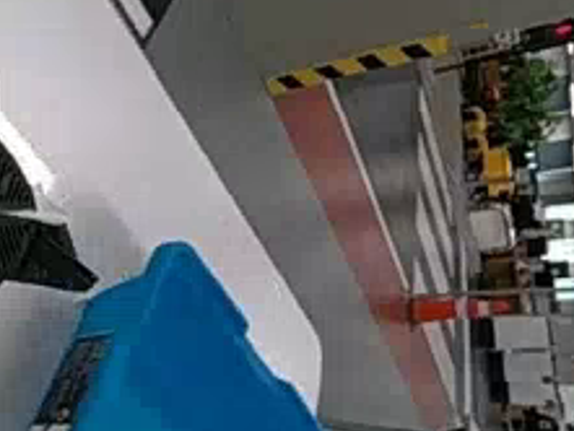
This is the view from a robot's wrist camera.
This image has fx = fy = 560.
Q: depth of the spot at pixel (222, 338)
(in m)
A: It's about 0.413 m away.
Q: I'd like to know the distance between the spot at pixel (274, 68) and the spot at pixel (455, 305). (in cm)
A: Estimated: 340.7 cm.
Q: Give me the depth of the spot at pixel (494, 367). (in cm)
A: That's 850.0 cm.
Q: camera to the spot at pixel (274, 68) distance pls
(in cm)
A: 257.3 cm.
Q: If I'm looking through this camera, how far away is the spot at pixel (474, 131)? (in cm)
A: Roughly 912.1 cm.
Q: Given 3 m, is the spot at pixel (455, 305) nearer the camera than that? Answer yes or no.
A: no
